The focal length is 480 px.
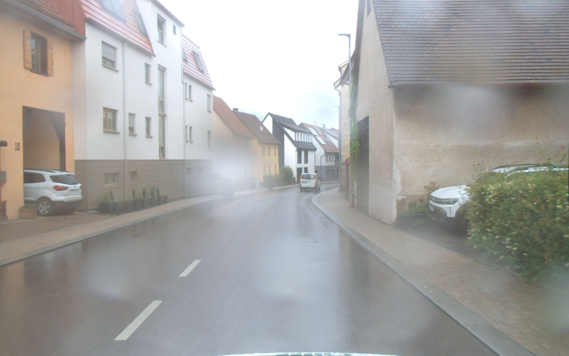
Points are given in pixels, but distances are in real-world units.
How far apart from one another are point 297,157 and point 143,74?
177 ft

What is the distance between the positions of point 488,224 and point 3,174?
48.1 feet

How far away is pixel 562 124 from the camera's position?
14.6 metres

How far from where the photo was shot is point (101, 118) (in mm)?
21460

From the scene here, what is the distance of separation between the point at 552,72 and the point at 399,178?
5386mm

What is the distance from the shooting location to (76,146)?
800 inches

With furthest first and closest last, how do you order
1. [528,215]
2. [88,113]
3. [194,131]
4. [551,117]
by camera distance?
[194,131]
[88,113]
[551,117]
[528,215]

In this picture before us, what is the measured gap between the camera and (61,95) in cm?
1936

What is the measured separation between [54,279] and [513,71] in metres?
18.7

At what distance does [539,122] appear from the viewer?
1456cm

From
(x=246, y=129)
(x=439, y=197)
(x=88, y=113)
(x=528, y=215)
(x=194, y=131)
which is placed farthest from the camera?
(x=246, y=129)

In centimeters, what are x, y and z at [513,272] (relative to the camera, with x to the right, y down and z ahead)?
(342, 141, 731)

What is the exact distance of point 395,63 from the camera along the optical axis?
14.5 metres

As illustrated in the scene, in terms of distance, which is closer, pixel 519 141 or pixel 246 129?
pixel 519 141

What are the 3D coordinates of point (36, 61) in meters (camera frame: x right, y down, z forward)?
(-9.47, -4.05, 17.96)

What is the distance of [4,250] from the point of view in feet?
34.3

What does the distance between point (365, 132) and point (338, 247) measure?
1046 centimetres

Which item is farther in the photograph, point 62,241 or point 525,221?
point 62,241

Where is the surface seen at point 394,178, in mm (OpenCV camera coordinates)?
(3272, 109, 14899)

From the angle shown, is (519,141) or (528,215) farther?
(519,141)

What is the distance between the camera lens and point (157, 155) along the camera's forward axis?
92.1 feet

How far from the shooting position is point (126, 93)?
78.0ft

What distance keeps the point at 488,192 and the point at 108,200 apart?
57.6 ft
